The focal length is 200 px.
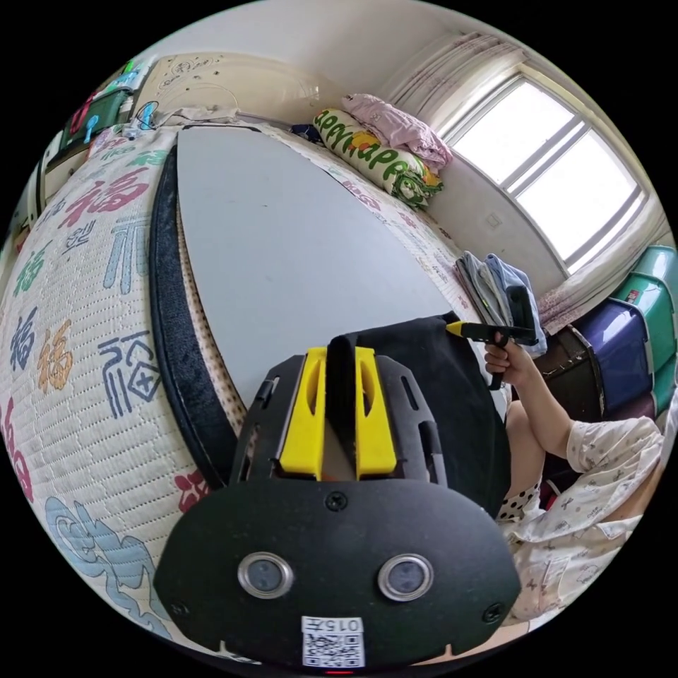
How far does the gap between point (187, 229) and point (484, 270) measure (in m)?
0.854

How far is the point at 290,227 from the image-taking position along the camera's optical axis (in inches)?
9.49

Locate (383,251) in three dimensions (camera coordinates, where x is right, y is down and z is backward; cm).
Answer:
(7.9, -17.3, -33.8)

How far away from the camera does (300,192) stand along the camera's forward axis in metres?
0.306

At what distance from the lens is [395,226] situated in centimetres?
53.6

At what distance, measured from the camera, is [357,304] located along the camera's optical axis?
23.3 cm

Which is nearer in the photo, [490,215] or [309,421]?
[309,421]

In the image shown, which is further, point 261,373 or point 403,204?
point 403,204

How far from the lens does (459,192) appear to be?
99.8 cm

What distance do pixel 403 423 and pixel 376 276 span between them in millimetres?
251

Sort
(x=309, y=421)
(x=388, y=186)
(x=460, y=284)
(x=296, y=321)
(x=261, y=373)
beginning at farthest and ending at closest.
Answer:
(x=388, y=186), (x=460, y=284), (x=296, y=321), (x=261, y=373), (x=309, y=421)

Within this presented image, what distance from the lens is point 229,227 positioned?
18.9 cm

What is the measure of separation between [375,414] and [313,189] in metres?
0.445

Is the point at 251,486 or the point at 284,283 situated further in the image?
the point at 284,283

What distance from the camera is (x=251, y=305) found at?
163 millimetres

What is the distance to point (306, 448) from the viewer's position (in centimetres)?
6.6

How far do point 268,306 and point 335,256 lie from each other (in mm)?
135

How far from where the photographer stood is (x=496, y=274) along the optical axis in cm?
58.6

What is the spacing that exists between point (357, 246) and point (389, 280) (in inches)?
3.00

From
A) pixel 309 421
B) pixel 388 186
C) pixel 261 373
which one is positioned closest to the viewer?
pixel 309 421

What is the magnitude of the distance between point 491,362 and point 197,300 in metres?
0.429

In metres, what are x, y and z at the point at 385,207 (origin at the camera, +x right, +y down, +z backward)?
(0.168, -0.506, -0.617)

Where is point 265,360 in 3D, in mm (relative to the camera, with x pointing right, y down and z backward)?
(-58, 12, -149)
